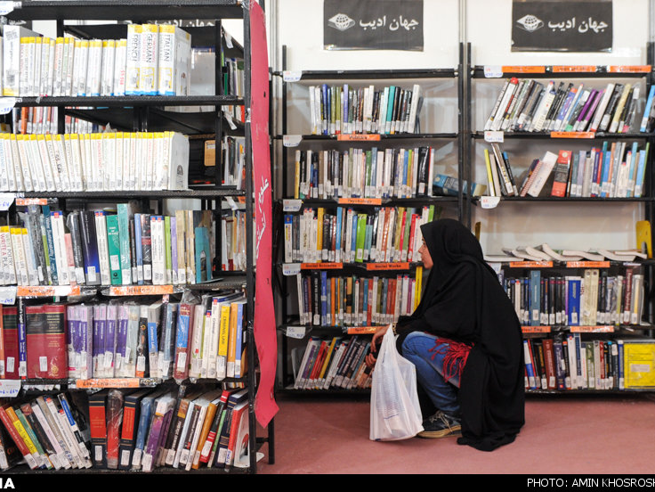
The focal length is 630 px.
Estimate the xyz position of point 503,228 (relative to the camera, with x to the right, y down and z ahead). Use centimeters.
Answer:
(124, -12, 448)

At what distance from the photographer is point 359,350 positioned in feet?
13.7

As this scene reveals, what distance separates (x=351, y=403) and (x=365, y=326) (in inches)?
20.6

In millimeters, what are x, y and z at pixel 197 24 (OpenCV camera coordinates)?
(-900, -1526, 4366)

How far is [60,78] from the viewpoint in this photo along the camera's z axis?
2.77 m

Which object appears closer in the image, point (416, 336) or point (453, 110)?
point (416, 336)

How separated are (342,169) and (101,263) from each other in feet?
6.04

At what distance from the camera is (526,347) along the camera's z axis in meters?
4.10

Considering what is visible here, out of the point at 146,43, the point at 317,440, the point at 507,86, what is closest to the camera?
the point at 146,43

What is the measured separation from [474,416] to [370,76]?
2.29m

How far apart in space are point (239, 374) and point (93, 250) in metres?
0.85

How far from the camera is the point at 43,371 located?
9.21 feet

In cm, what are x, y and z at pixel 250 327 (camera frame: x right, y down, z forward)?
(-33, 35, 275)

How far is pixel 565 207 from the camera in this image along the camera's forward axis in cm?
446

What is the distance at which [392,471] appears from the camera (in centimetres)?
293

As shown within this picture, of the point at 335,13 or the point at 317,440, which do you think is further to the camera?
the point at 335,13

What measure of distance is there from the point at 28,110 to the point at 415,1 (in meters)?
2.77

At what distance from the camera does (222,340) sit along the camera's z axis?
2785mm

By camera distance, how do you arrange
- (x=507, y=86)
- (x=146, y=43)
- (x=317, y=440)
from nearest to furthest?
(x=146, y=43) < (x=317, y=440) < (x=507, y=86)

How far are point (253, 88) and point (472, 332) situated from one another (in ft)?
5.75

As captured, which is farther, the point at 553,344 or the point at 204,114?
the point at 553,344

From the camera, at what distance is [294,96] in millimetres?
4511

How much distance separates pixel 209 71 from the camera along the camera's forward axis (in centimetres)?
340
